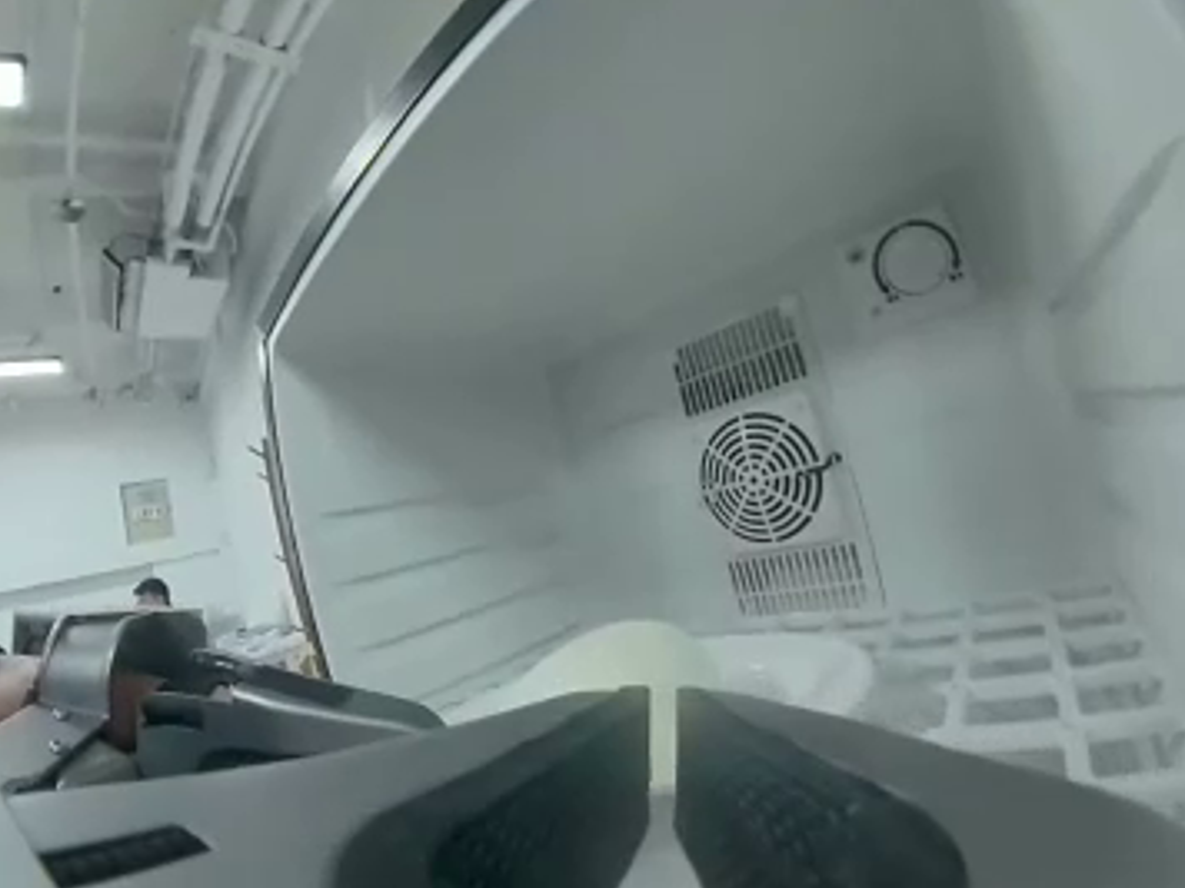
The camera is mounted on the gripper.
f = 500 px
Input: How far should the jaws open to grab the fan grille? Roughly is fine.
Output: ~0.08 m
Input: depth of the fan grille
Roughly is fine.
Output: ~0.29 m
